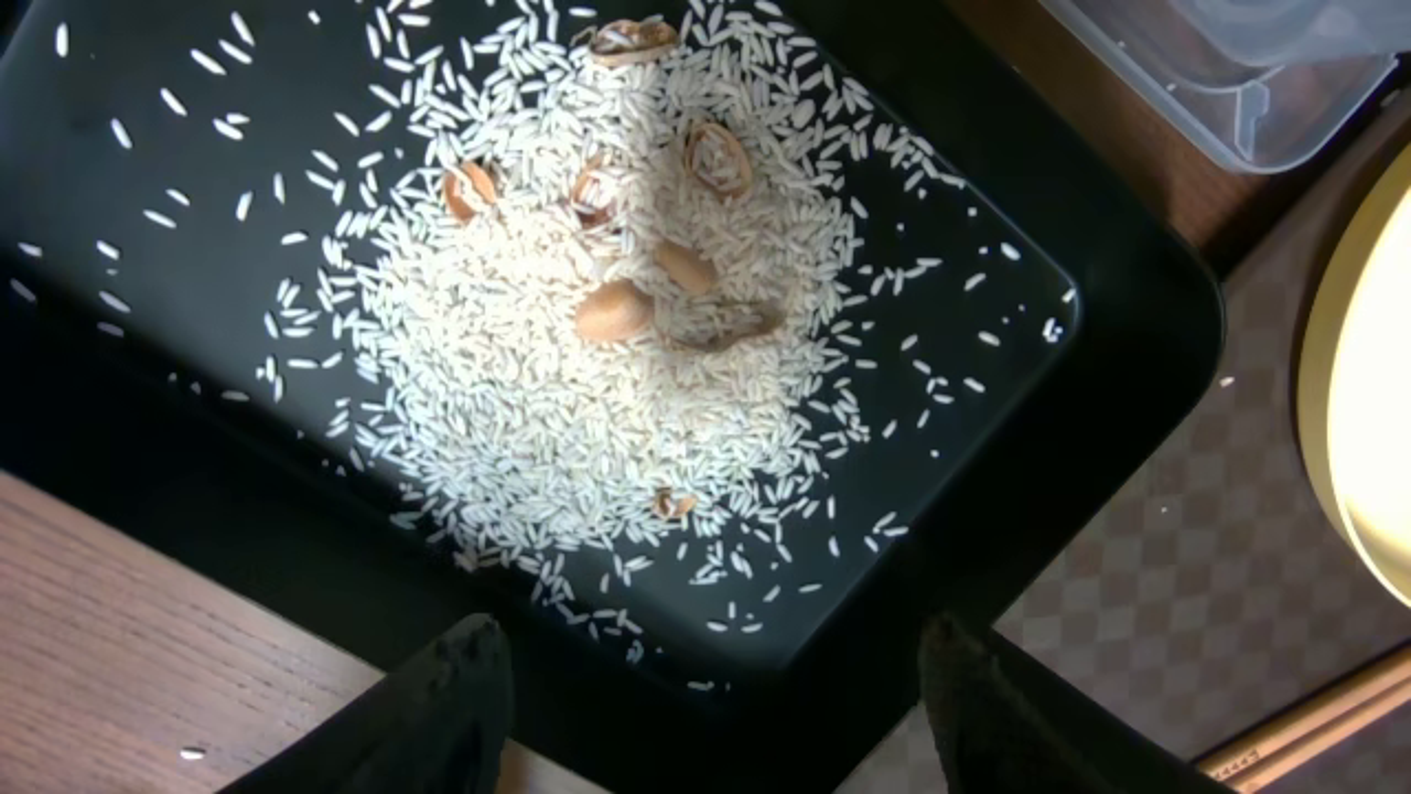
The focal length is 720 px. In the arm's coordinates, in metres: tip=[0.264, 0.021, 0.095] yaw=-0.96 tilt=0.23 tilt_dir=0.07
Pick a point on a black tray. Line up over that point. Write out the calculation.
Black tray: pixel (179, 466)
Where the gripper would land: (663, 428)
Gap right in the picture ≈ -0.115 m
Gap up in the picture ≈ -0.002 m
Picture right, in the arm's axes = (cos(yaw), sin(yaw)) = (cos(-0.96), sin(-0.96)) = (0.574, -0.819)
Picture up, in the arm's axes = (-sin(yaw), cos(yaw)) = (0.819, 0.574)
Move = gap right * picture right + gap up * picture up = -0.115 * (0.574, -0.819) + (-0.002) * (0.819, 0.574) = (-0.068, 0.093) m
Goal = tip + move = (0.264, 0.021) + (-0.068, 0.093) = (0.196, 0.114) m
Distance to move = sqrt((-0.068)^2 + 0.093^2) = 0.115 m
Lined up to begin with (within 0.02 m)? 0.115 >= 0.02, so no
